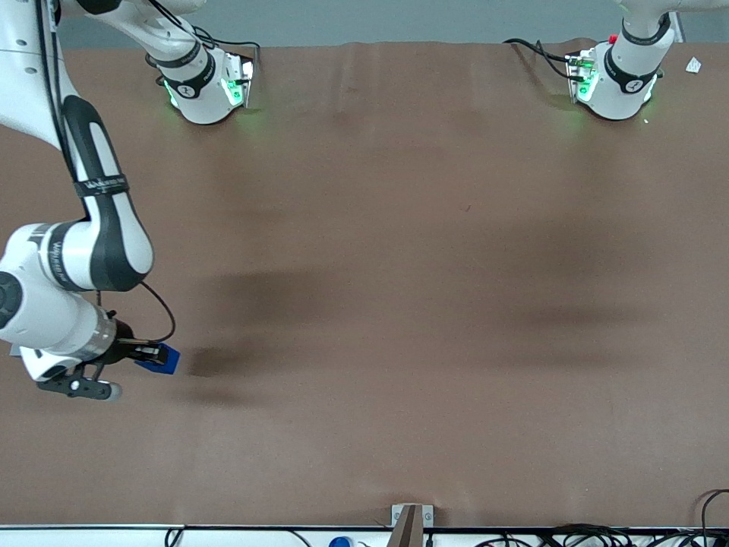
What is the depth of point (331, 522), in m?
0.965
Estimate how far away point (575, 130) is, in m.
1.270
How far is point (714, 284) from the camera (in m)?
1.113
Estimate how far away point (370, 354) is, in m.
1.080
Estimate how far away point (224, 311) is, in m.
1.121
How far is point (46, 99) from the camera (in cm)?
61.3
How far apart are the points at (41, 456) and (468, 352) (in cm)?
89.6
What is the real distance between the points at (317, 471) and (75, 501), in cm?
47.8
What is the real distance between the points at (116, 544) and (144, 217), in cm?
70.3
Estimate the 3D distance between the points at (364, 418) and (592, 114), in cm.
93.7
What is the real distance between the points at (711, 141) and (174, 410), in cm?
140.7
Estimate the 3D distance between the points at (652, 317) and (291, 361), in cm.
79.2
